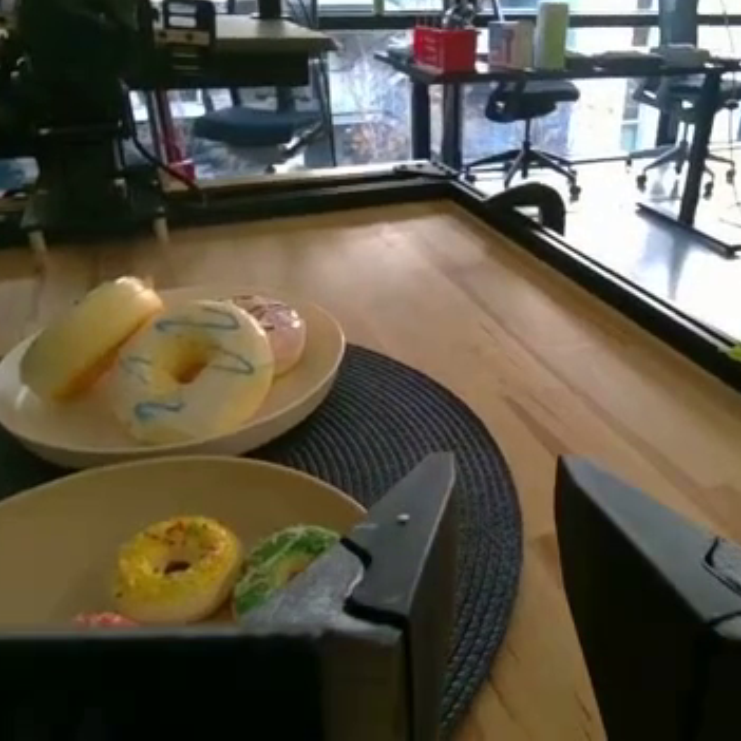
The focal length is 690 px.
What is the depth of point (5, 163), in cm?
98.9
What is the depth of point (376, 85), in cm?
336.1
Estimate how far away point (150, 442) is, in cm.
34.1
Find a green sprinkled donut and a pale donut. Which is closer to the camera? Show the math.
Green sprinkled donut: at (292, 549), depth ≈ 26.3 cm
Pale donut: at (193, 378), depth ≈ 36.0 cm
Compare the depths: 26.3 < 36.0
Closer to the camera: green sprinkled donut
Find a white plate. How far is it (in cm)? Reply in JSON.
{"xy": [55, 438], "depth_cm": 35.0}
